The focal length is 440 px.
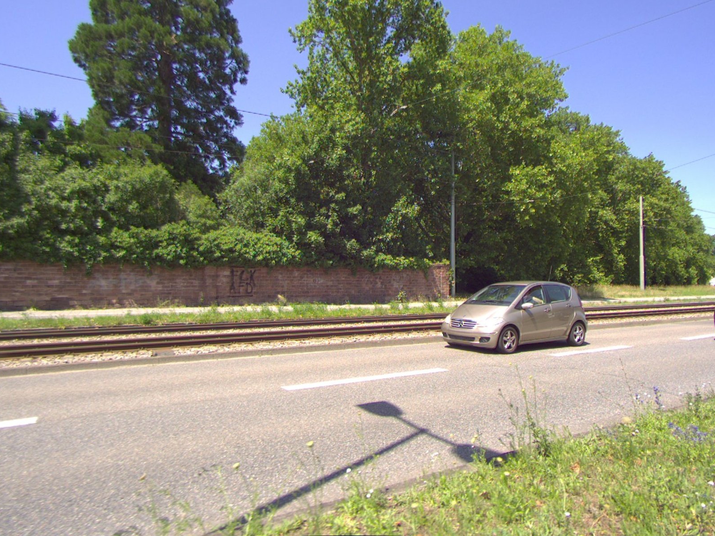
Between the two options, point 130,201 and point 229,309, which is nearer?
point 229,309

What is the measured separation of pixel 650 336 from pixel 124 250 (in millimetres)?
19733

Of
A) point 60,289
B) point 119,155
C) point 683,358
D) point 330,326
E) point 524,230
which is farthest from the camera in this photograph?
point 524,230

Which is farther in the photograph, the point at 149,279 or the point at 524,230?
the point at 524,230

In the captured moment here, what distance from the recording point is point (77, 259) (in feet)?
61.6

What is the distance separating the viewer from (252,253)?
71.8ft

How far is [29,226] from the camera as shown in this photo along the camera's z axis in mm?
17752

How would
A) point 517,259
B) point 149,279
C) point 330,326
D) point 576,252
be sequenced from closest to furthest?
point 330,326
point 149,279
point 517,259
point 576,252

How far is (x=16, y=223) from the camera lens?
56.5ft

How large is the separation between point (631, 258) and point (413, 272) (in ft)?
136

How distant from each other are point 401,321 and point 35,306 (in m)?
14.1

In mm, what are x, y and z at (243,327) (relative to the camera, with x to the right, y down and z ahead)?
(-3078, 1554, 11864)

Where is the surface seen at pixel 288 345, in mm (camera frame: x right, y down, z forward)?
(-1498, 1620, 9589)

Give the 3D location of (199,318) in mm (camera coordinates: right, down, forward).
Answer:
(-5125, 1579, 14195)

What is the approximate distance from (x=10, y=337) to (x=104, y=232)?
9.86m

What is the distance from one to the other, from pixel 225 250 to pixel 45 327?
9.73m

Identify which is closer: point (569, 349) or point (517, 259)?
point (569, 349)

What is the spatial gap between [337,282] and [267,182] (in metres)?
6.65

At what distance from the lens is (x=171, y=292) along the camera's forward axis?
2057cm

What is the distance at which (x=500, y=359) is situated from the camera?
8.18 m

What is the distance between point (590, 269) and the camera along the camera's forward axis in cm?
5157

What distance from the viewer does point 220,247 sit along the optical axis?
2114 centimetres

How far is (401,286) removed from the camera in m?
27.0
